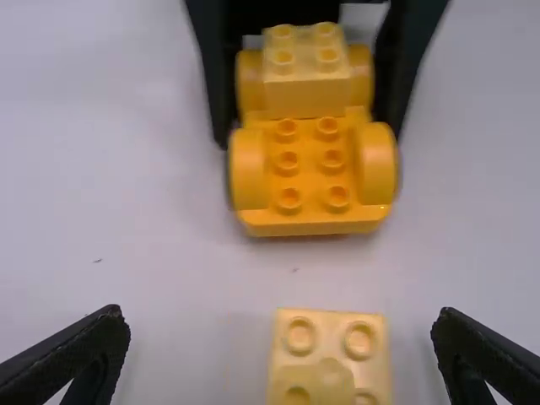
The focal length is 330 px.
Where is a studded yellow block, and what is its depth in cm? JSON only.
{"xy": [331, 356], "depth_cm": 8.8}
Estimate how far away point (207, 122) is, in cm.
16.4
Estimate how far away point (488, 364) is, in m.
0.071
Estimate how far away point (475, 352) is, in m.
0.075
